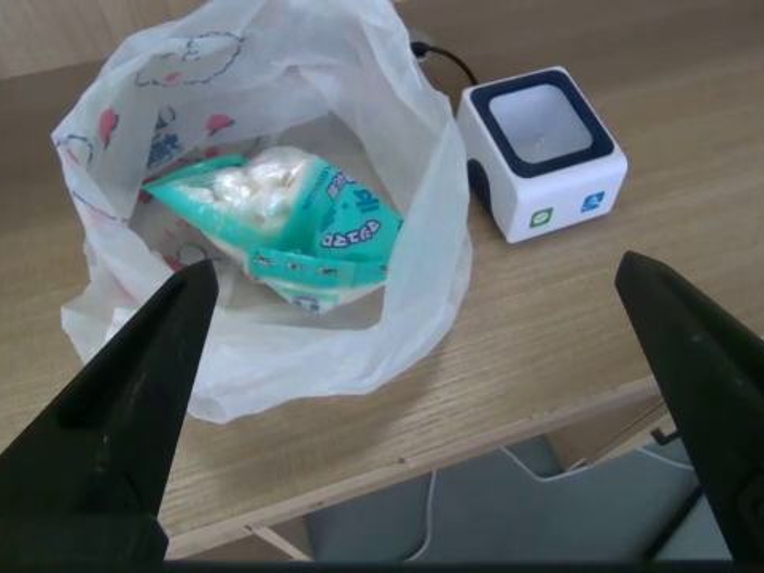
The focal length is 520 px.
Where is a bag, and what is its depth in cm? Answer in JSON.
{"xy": [218, 85], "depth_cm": 42.4}
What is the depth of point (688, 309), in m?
0.098
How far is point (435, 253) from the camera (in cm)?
29.3
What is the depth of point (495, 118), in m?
0.379
